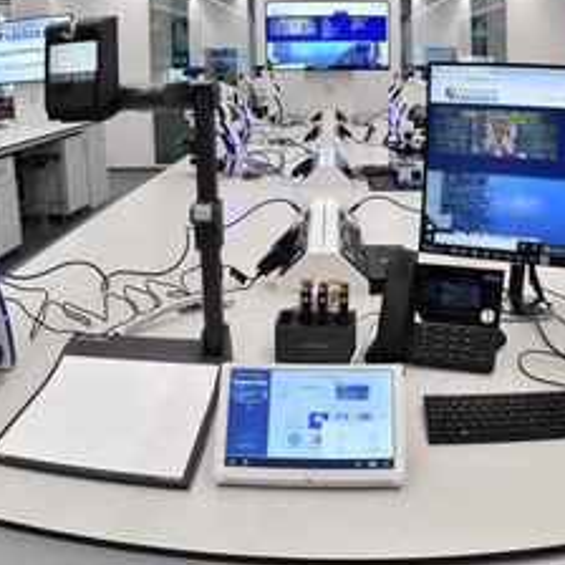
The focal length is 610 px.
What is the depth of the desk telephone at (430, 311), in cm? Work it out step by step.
Edges: (371, 342), (505, 342)
Real size across the view ≈ 27.5 cm
Apparent size = 505 - 371 = 134 px
Depth = focal length · real size / apparent size = 610 · 27.5 / 134 = 125.2 cm
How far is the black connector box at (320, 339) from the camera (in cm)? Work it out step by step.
Edges: (274, 335), (356, 338)
Real size across the view ≈ 16.0 cm
Apparent size = √((356 - 274)² + (338 - 335)²) = 82 px
Depth = focal length · real size / apparent size = 610 · 16.0 / 82 = 119.0 cm
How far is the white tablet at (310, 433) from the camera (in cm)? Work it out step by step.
Edges: (219, 425), (405, 425)
Real size across the view ≈ 28.4 cm
Apparent size = 405 - 219 = 186 px
Depth = focal length · real size / apparent size = 610 · 28.4 / 186 = 93.1 cm
